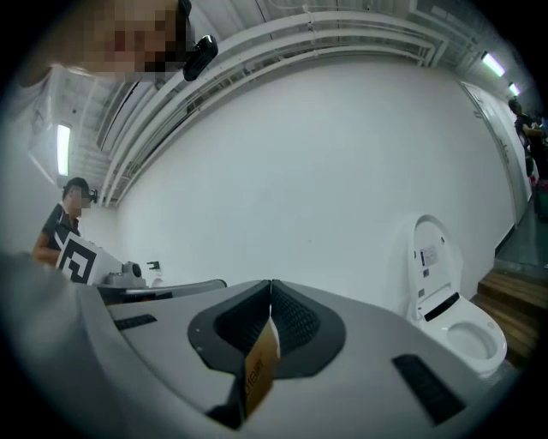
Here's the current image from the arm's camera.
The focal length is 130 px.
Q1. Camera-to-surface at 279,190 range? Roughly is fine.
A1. Roughly 817 mm.

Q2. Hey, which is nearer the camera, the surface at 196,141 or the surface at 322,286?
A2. The surface at 322,286.

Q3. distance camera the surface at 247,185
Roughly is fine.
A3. Roughly 891 mm.

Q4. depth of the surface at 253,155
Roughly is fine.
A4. Roughly 901 mm.

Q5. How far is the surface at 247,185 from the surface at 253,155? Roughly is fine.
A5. Roughly 235 mm.

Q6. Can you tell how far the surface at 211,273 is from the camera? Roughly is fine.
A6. Roughly 926 mm.

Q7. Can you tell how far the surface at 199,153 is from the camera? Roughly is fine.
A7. Roughly 1096 mm.

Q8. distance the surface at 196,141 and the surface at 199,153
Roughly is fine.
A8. Roughly 192 mm.

